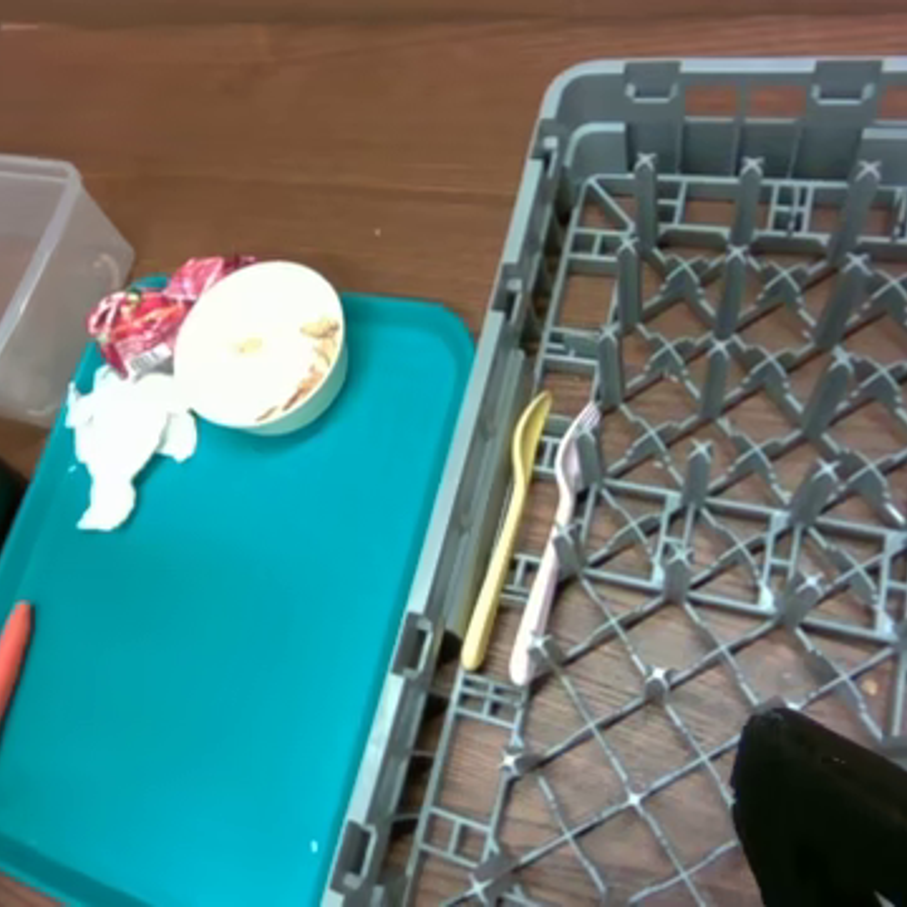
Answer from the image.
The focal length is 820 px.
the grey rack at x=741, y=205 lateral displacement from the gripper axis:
20.8 cm right
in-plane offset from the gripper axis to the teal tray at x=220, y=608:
8.5 cm left, 23.6 cm down
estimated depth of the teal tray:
52.0 cm
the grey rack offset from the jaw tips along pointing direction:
38.2 cm
